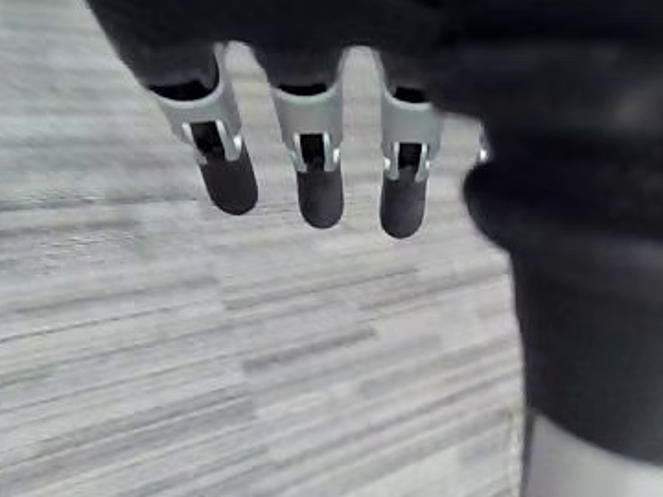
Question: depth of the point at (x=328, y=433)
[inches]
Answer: Approximately 24.2 in.

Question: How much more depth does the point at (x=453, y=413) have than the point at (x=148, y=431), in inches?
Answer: Approximately 6.3 in.

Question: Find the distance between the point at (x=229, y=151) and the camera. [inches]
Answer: Approximately 6.1 in.

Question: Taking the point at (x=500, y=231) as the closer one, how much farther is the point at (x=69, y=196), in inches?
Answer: Approximately 20.8 in.

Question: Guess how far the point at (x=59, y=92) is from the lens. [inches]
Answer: Approximately 24.7 in.

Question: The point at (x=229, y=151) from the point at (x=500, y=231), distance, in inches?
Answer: Approximately 4.1 in.

